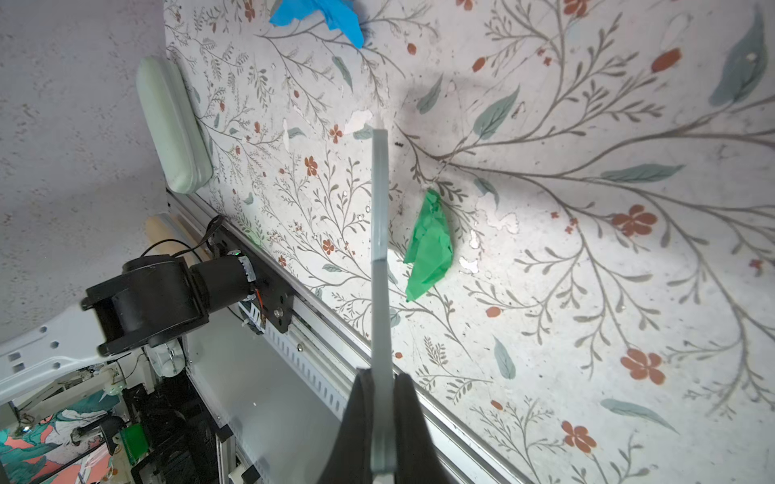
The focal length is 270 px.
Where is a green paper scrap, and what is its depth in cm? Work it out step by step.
Location: (429, 253)
Opposite edges: (415, 299), (443, 213)
Span in pixels = √((443 - 415)² + (299 - 213)²) = 90 px
Physical span ≈ 6.8 cm
Distance = focal length × physical span / span in pixels = 270 × 6.8 / 90 = 20.4 cm
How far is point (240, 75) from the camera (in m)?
0.310
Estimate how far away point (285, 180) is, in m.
0.301
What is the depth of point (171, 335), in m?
0.290
